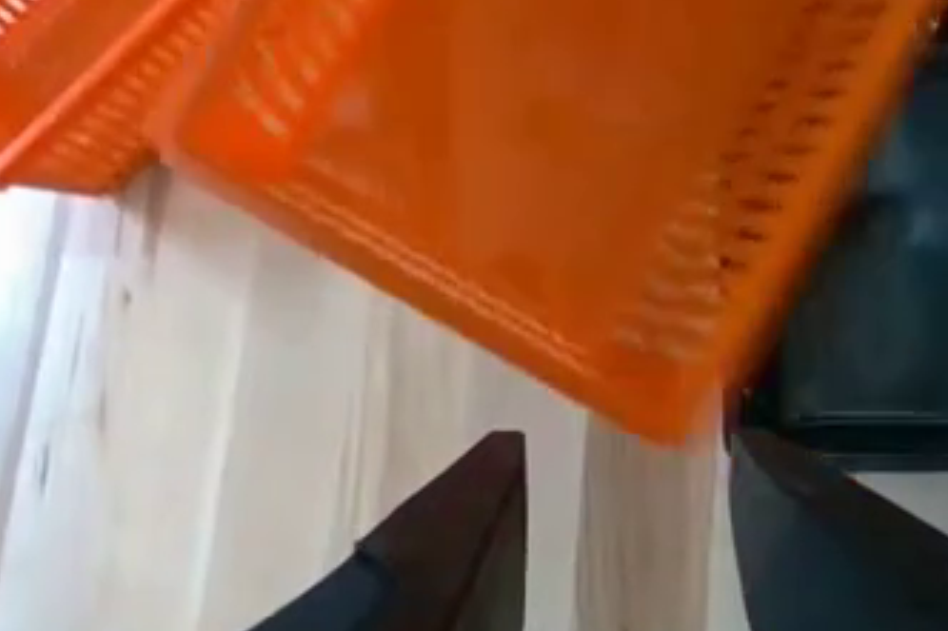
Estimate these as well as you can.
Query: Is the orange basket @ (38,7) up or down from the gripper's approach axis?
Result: up
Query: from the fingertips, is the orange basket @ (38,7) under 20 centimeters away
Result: no
